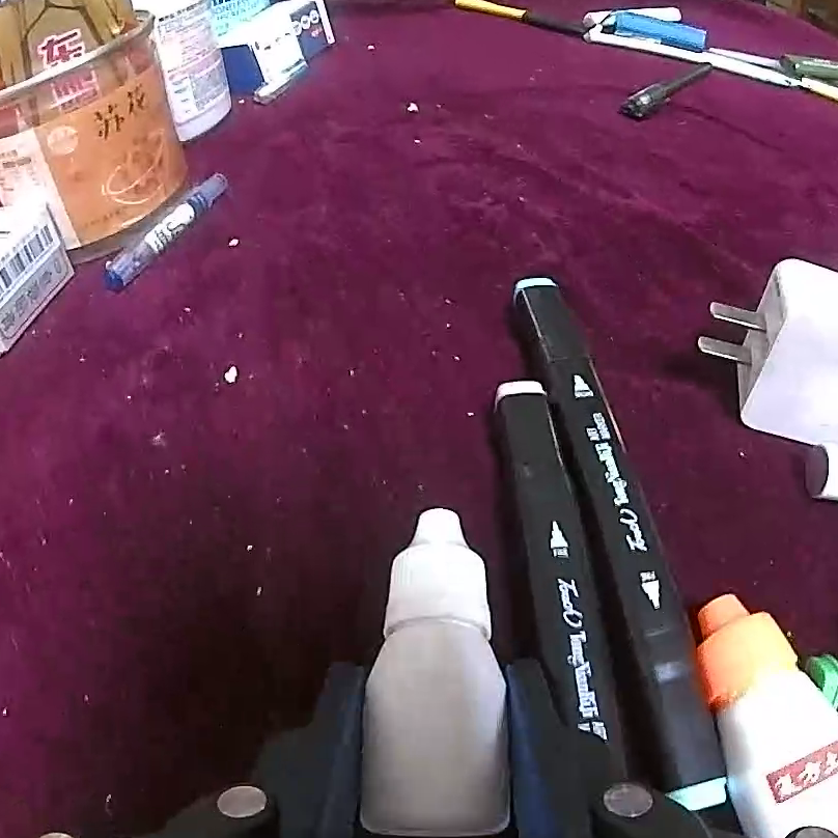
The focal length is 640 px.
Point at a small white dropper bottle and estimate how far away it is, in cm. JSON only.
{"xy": [434, 663], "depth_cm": 10.7}
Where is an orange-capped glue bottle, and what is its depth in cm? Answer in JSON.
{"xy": [791, 725], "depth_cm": 10.1}
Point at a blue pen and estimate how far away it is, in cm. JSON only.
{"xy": [169, 232], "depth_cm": 20.9}
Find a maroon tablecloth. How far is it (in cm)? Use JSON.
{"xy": [278, 476], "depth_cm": 15.6}
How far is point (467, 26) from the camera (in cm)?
35.1
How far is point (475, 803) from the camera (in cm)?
9.4
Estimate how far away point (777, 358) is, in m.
0.139
